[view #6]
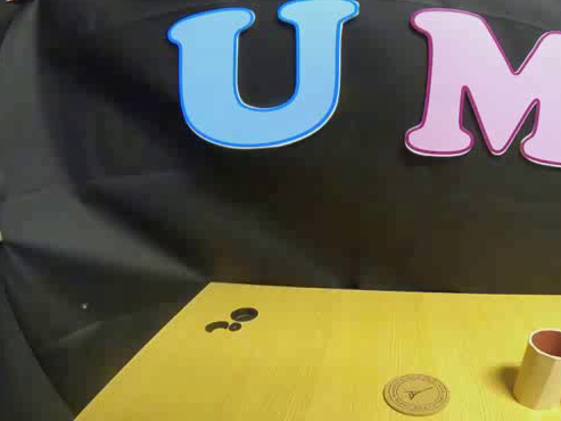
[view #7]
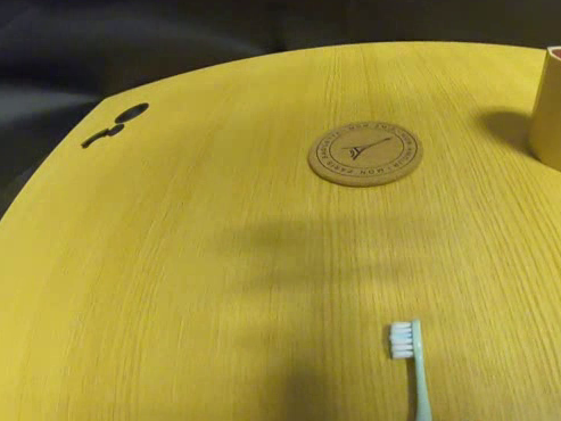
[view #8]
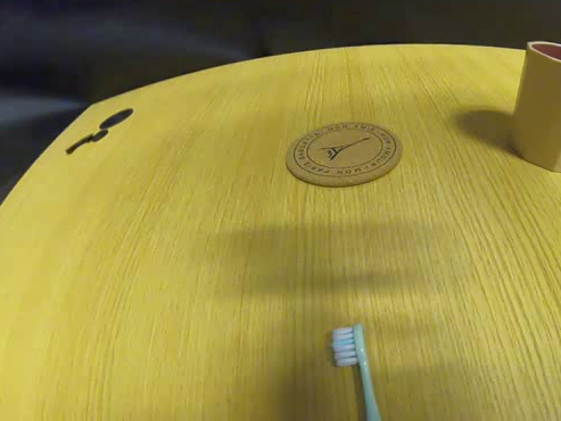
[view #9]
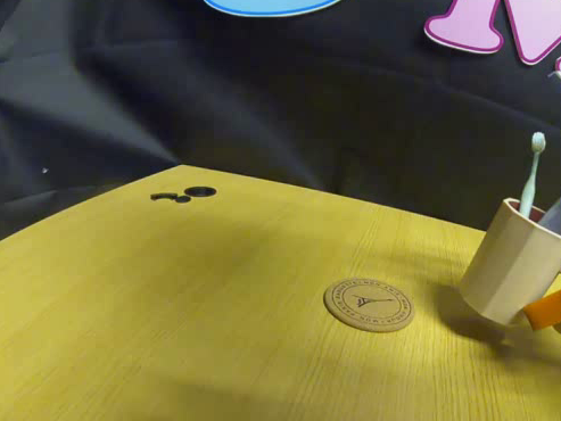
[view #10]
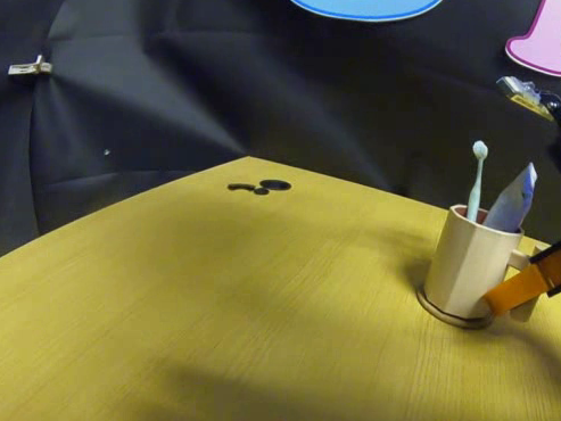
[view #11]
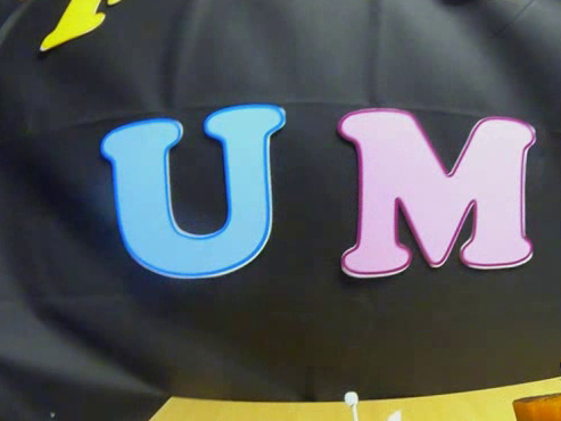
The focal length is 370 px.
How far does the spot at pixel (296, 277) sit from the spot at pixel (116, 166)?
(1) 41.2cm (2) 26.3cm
1
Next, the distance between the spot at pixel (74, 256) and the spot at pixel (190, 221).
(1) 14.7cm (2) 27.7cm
2
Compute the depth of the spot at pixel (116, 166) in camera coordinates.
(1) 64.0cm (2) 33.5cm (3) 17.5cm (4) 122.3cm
1
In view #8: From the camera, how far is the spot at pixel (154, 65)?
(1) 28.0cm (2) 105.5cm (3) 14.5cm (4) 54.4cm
4
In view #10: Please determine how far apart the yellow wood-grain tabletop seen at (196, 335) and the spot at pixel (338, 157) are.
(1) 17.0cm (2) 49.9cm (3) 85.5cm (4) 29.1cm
2
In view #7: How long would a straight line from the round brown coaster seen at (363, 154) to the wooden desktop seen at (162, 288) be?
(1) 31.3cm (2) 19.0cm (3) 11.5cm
2
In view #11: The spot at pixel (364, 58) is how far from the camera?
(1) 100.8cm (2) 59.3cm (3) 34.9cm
2
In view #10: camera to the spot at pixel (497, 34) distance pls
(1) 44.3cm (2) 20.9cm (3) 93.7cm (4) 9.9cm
1
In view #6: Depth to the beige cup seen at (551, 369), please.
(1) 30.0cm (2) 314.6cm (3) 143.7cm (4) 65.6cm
1
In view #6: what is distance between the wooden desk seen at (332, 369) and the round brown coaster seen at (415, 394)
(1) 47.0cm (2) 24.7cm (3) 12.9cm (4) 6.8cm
3
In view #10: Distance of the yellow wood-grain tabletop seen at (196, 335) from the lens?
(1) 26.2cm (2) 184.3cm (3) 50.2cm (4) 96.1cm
1
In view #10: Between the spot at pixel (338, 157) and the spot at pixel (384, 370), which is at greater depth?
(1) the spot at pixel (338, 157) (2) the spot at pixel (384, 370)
1
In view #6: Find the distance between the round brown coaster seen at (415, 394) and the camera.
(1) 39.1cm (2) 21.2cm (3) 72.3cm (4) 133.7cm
1
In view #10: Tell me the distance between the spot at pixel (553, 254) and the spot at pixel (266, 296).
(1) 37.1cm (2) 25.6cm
2
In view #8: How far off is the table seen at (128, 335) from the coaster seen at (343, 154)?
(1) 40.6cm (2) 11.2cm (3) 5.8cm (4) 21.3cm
4
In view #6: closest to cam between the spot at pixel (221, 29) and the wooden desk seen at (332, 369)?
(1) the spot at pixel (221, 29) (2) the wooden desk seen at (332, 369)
2
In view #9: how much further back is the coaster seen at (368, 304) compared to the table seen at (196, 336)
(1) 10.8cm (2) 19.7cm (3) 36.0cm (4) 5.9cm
4
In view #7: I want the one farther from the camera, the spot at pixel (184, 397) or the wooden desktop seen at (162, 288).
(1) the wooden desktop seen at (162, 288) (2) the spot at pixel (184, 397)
1
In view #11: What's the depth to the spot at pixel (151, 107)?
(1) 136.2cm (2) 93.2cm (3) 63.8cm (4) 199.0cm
3
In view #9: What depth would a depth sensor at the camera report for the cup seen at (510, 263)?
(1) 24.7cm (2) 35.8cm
1
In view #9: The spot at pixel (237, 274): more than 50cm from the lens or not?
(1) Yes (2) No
2
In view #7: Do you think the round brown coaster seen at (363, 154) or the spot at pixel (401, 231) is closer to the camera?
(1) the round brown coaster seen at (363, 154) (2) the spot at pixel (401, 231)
2
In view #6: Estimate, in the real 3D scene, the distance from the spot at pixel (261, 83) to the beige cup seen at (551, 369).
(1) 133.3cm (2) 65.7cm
2
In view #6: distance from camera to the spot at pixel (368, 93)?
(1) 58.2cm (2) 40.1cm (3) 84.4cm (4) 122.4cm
1
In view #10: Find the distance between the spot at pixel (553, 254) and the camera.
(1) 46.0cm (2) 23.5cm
2
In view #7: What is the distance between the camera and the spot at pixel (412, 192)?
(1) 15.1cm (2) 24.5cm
2
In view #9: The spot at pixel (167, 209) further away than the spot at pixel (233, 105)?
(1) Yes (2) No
2
